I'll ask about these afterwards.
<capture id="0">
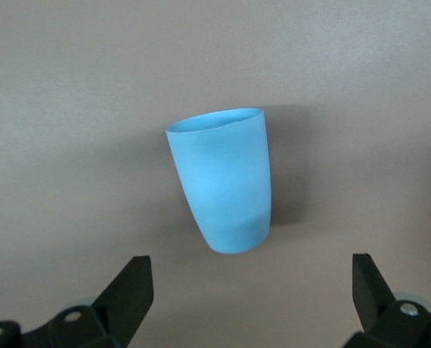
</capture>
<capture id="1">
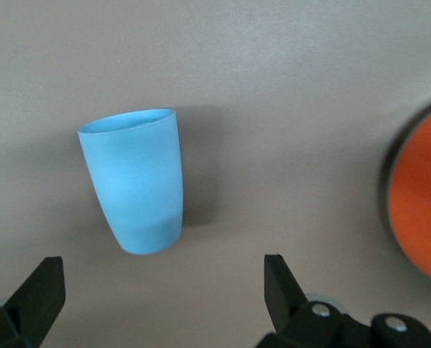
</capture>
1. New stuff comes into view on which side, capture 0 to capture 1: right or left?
right
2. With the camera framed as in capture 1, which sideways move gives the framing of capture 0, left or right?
left
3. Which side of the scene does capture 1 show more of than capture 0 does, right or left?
right
